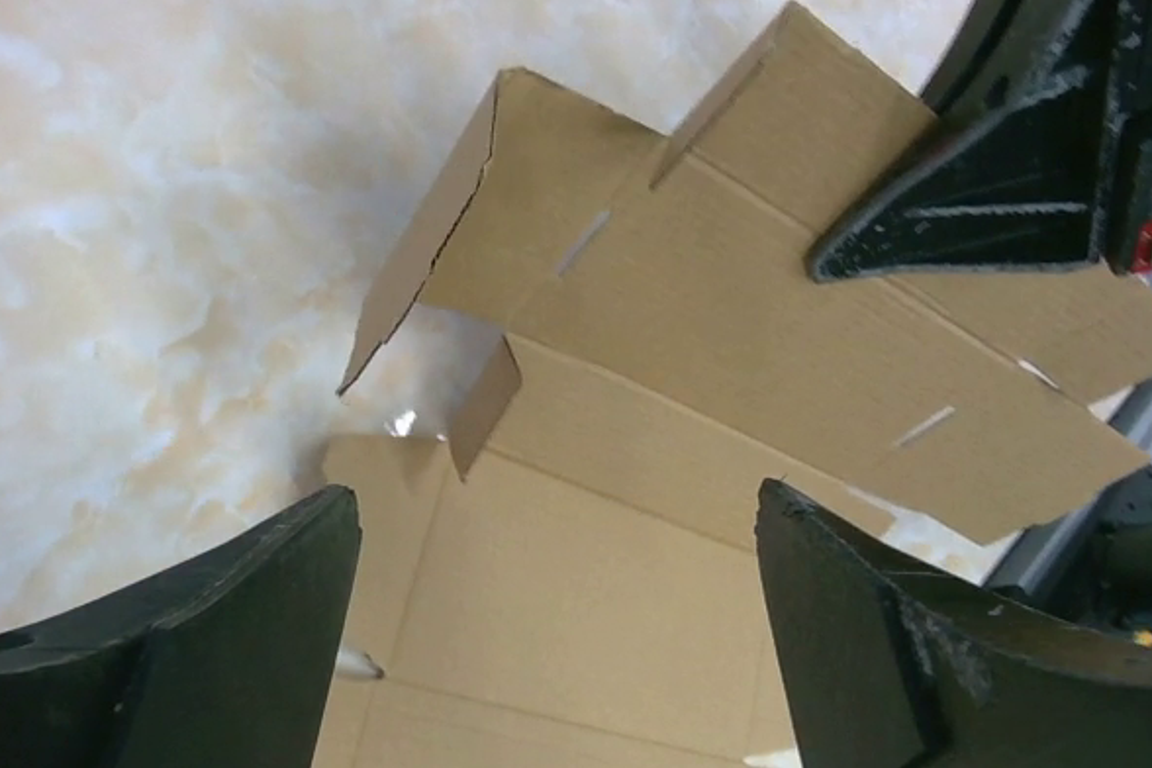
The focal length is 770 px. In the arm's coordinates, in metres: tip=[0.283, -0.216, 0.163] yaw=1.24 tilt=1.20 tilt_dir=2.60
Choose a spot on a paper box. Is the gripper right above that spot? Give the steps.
Paper box: at (696, 345)
Going straight down, the gripper lands at: (366, 558)
Gap right in the image ≈ 0.102 m
Gap up in the image ≈ 0.076 m
Image right, in the arm's axes = (cos(yaw), sin(yaw)) = (cos(1.24), sin(1.24)) = (0.325, 0.946)
Image up, in the arm's axes = (-sin(yaw), cos(yaw)) = (-0.946, 0.325)
Move = gap right · image right + gap up · image up = 0.102 · (0.325, 0.946) + 0.076 · (-0.946, 0.325) = (-0.039, 0.121) m
New position = tip + move = (0.283, -0.216) + (-0.039, 0.121) = (0.244, -0.095) m
Distance to move = √((-0.039)² + 0.121²) = 0.127 m
Lined up (within 0.02 m)? 0.127 ≥ 0.02, so no
